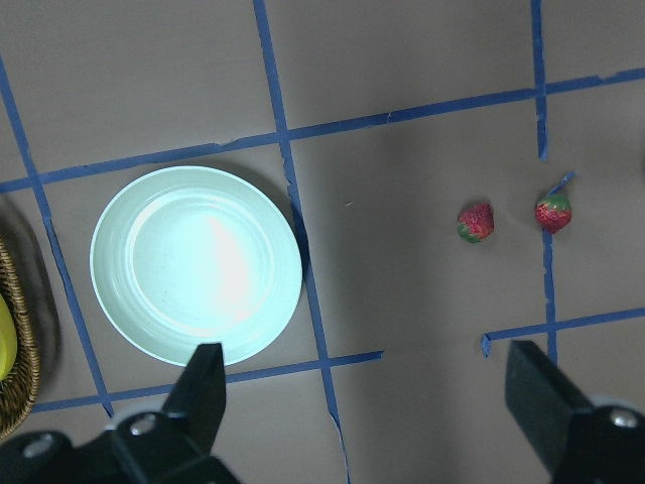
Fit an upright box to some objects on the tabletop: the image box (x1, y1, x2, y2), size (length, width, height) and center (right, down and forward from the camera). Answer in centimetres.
- red strawberry: [458, 204, 494, 243]; [3.2, 3.0, 3.0]; [14.3, -1.9, 44.1] cm
- red strawberry: [535, 195, 571, 235]; [3.2, 2.9, 2.8]; [21.5, -3.0, 43.9] cm

